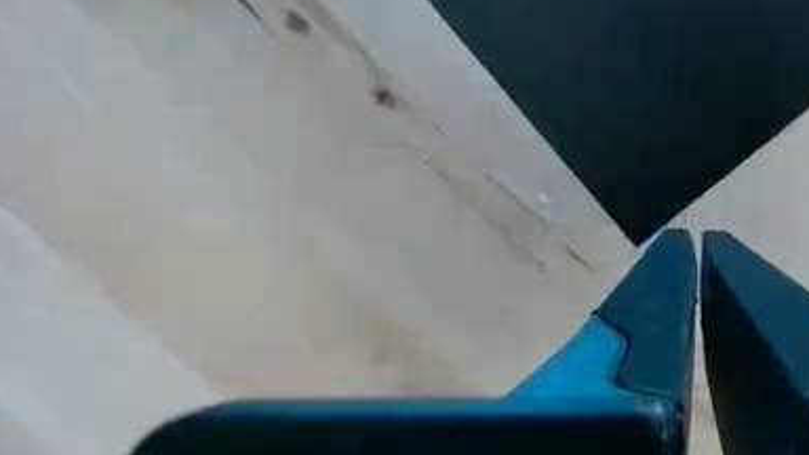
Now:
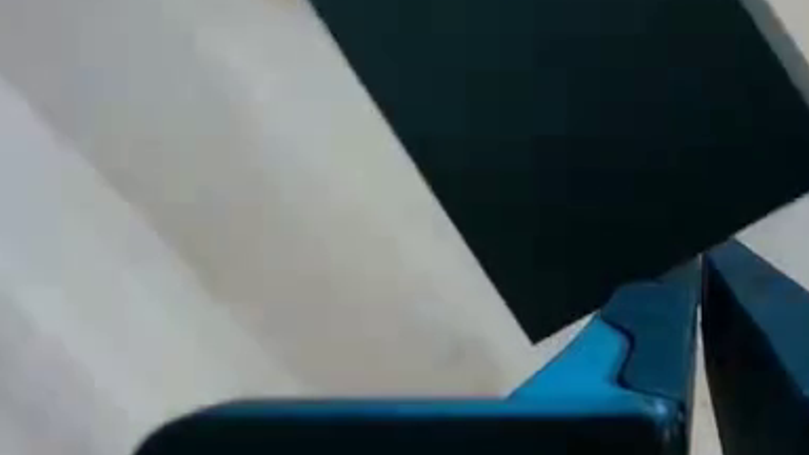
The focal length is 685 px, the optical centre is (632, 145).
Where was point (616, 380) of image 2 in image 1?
on the gripper
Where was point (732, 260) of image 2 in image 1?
on the gripper
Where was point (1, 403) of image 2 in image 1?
out of view
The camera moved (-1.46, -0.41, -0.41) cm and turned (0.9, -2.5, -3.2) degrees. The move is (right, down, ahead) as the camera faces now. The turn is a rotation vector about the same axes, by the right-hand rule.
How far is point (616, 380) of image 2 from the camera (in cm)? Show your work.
In image 1: it moves with the camera, so can't triangulate
Depth ≈ 6.0 cm
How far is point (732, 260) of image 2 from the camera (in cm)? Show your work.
In image 1: it moves with the camera, so can't triangulate
Depth ≈ 9.0 cm
